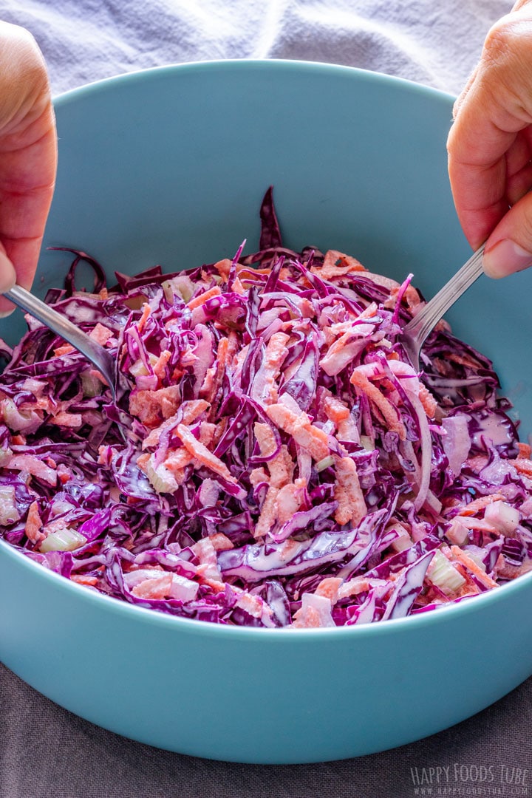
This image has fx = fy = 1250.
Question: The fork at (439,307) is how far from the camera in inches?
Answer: 22.8 in

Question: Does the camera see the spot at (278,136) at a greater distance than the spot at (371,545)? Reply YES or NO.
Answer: YES

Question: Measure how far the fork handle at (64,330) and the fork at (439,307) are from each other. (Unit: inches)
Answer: 6.8 in

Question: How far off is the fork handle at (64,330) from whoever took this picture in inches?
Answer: 21.9 in

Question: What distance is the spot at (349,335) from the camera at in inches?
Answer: 21.9 in

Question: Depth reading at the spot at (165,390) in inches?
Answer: 21.8 in

